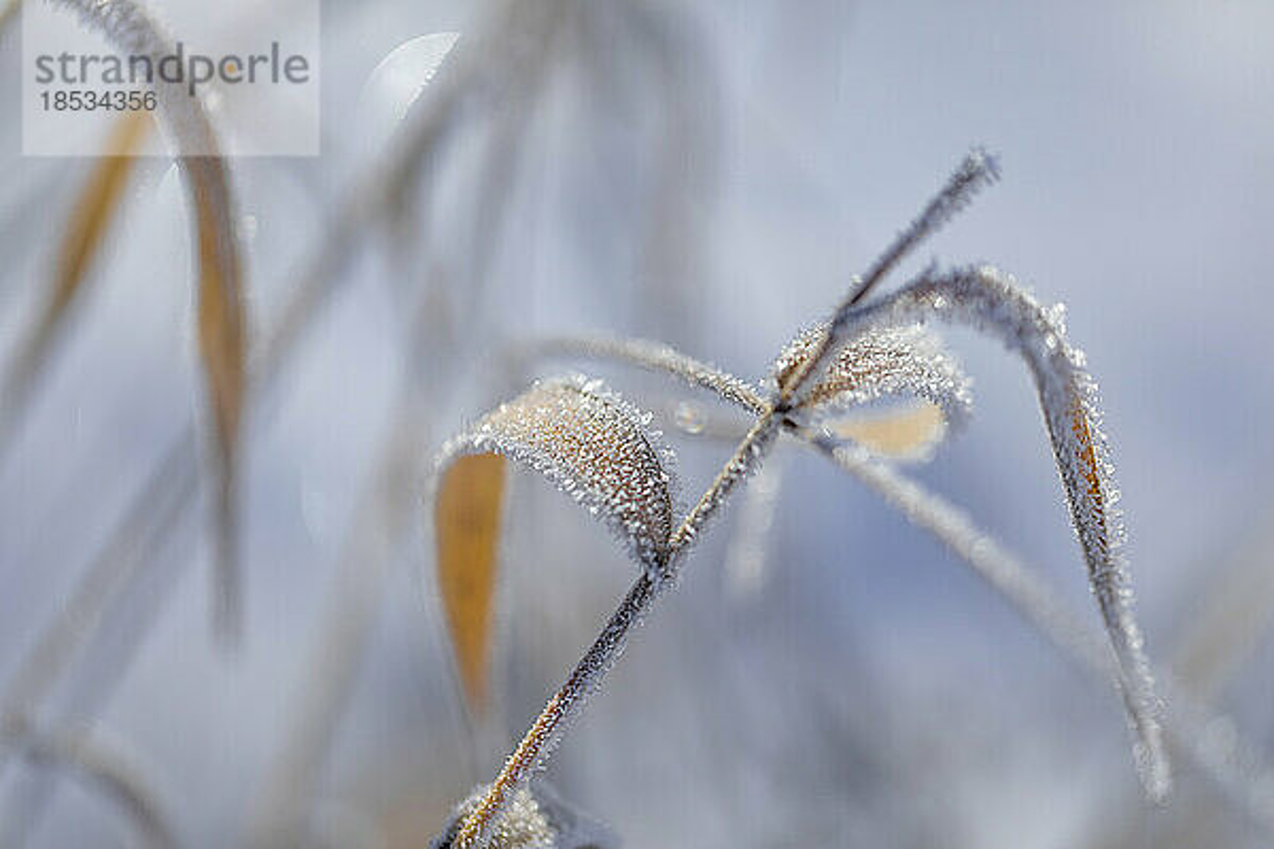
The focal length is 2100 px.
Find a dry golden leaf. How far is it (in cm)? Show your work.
Location: (221, 361)
Opposite edges: (213, 158), (230, 633)
Size in the image = √((230 - 213)² + (633 - 158)²) = 475 px
Physical size ≈ 4.2 cm
Depth = focal length · physical size / size in the image = 2100 · 4.2 / 475 = 18.6 cm
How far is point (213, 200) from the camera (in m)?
0.174
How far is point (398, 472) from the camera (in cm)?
26.5
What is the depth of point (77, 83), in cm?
26.6
